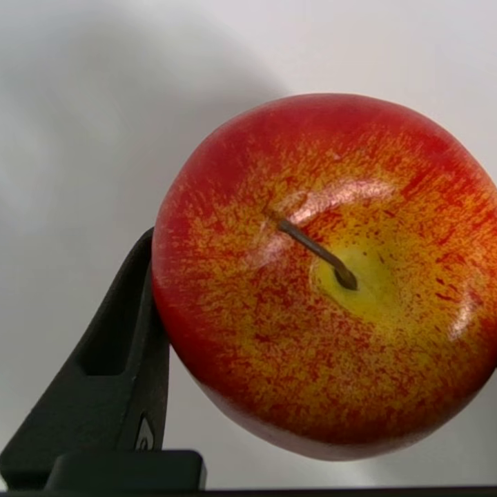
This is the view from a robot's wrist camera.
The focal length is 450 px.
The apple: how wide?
7.0 cm
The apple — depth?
7.6 cm
